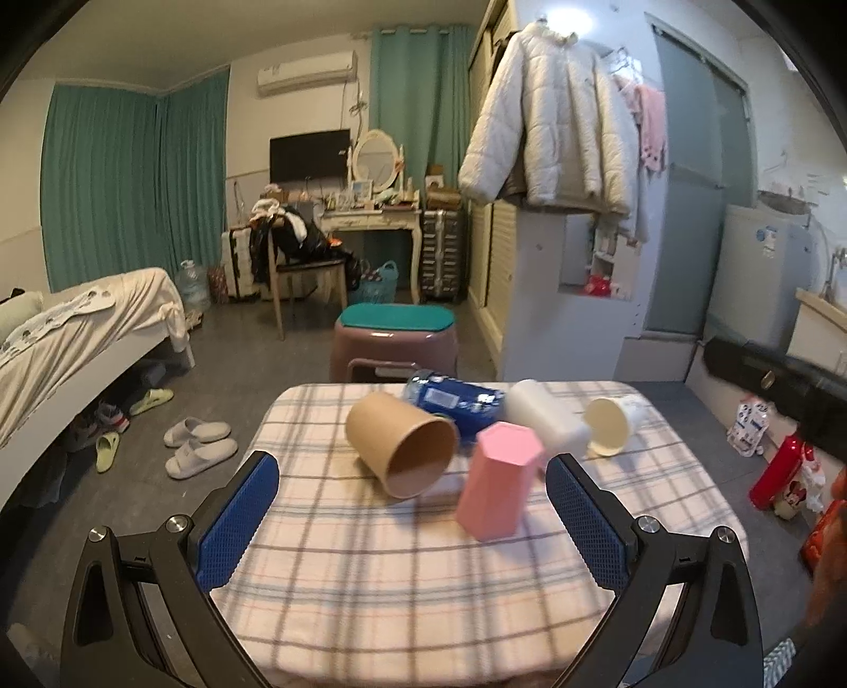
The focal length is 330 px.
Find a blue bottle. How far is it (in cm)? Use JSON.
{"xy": [456, 405], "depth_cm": 34.8}
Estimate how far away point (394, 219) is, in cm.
216.0
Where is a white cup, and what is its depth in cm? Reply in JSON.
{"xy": [546, 418], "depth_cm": 31.5}
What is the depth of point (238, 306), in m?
2.467
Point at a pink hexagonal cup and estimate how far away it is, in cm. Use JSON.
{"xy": [498, 485], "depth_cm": 22.9}
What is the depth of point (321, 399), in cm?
45.1
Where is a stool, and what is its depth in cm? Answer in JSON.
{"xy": [395, 339], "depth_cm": 78.4}
